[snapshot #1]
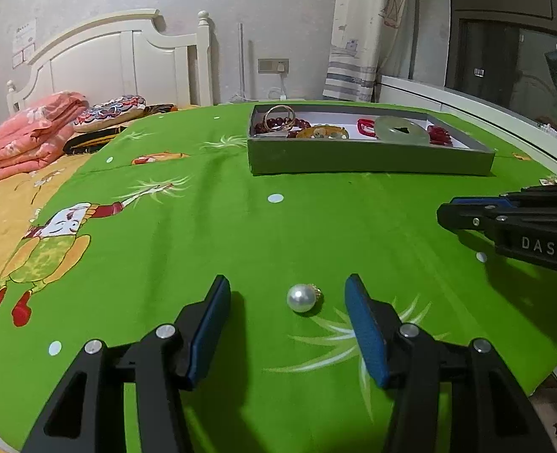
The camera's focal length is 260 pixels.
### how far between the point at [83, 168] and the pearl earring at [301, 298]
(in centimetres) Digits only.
33.0

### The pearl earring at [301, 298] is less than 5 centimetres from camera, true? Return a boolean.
false

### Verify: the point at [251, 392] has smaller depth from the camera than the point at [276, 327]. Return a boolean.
true

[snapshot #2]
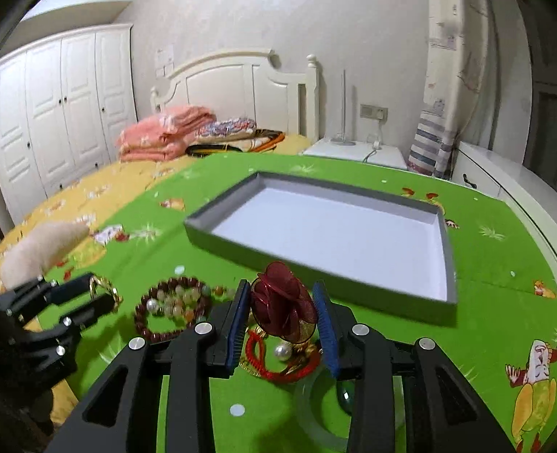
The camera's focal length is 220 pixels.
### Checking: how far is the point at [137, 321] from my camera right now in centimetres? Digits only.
16.3

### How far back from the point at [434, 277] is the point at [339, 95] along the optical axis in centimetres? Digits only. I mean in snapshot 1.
96.1

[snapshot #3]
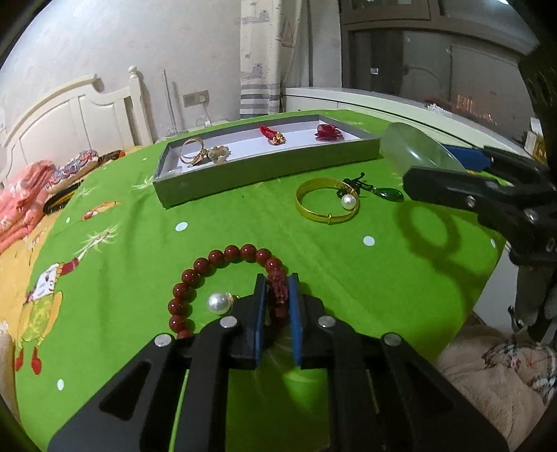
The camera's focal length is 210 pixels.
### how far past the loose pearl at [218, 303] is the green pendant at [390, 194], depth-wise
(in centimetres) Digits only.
8.2

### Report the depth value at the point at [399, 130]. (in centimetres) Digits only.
11.0

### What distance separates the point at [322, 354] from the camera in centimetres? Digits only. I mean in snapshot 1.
10.2

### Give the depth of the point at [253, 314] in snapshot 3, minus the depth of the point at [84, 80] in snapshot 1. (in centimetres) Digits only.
-95.1

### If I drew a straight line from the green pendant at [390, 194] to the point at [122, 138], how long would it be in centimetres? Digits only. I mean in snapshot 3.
149.4

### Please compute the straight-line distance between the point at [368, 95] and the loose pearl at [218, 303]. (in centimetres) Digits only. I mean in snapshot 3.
70.6

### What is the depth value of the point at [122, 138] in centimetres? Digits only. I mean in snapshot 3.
102.1

